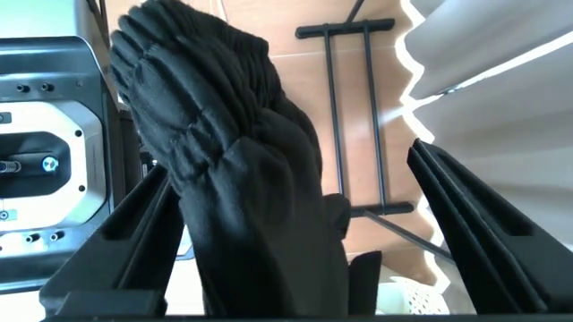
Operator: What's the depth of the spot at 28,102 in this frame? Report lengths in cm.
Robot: Around 33.0 cm.
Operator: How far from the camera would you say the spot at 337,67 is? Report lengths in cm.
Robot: About 120.4 cm.
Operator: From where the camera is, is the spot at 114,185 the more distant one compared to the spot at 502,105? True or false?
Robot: false
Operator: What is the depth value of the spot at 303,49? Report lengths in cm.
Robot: 121.1 cm, roughly.
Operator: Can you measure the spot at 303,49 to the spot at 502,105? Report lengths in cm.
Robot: About 75.1 cm.
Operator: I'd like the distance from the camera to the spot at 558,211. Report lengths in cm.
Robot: The camera is 63.3 cm from the spot at 558,211.
